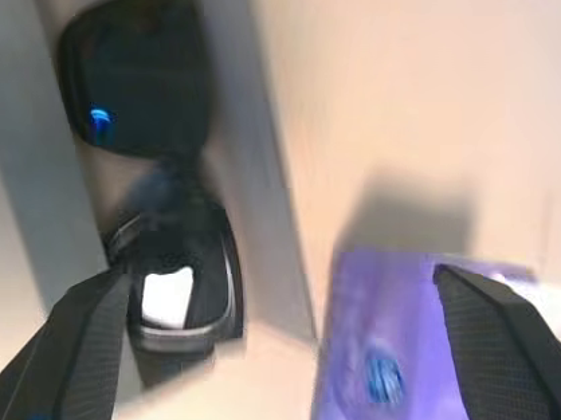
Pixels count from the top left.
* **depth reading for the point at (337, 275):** 10in.
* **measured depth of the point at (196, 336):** 7in.
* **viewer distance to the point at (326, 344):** 10in.
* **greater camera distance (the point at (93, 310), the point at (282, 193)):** The point at (282, 193).
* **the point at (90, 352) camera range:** 4in.
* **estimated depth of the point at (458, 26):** 12in.
